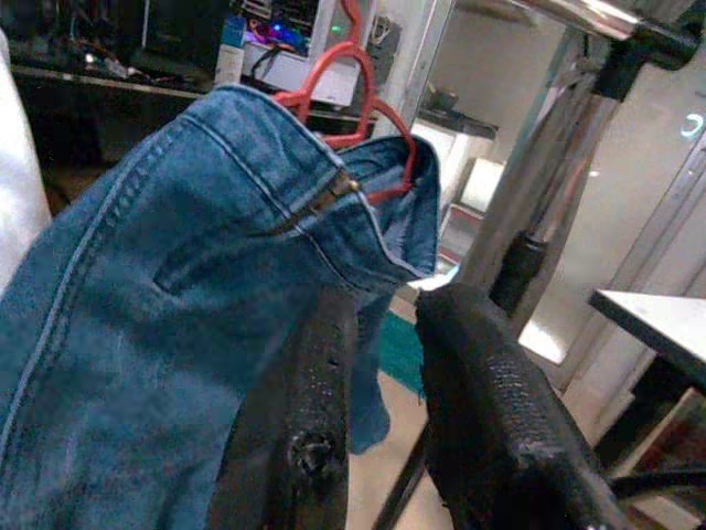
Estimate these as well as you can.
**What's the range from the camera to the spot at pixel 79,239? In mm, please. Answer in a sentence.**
Judging by eye, the spot at pixel 79,239 is 165 mm from the camera.

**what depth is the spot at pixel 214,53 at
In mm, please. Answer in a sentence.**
The range from the camera to the spot at pixel 214,53 is 894 mm.

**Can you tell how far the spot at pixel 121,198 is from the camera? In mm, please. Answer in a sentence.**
In this image, the depth of the spot at pixel 121,198 is roughly 165 mm.

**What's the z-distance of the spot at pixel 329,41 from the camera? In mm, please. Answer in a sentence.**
Seen from the camera, the spot at pixel 329,41 lies at a depth of 1021 mm.

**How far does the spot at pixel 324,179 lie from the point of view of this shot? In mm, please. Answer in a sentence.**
The spot at pixel 324,179 lies at roughly 179 mm from the camera.

